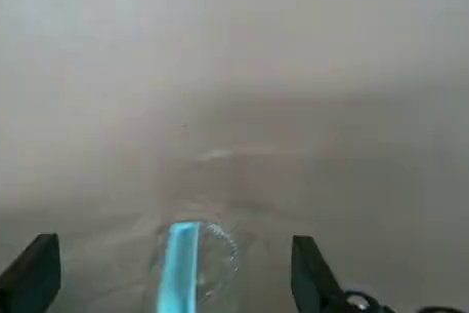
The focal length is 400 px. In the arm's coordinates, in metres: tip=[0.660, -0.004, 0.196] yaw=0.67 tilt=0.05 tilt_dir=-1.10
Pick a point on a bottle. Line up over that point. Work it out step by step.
Bottle: at (182, 281)
Going straight down, the gripper lands at: (196, 131)
Gap right in the image ≈ -0.006 m
Gap up in the image ≈ -0.075 m
Image right, in the arm's axes = (cos(yaw), sin(yaw)) = (cos(0.67), sin(0.67)) = (0.784, 0.621)
Image up, in the arm's axes = (-sin(yaw), cos(yaw)) = (-0.621, 0.784)
Move = gap right × image right + gap up × image up = -0.006 × (0.784, 0.621) + (-0.075) × (-0.621, 0.784) = (0.042, -0.063) m
New position = tip + move = (0.660, -0.004) + (0.042, -0.063) = (0.702, -0.067) m
Distance to move = √(0.042² + (-0.063)²) = 0.076 m
Lined up already (within 0.02 m)? 0.076 ≥ 0.02, so no
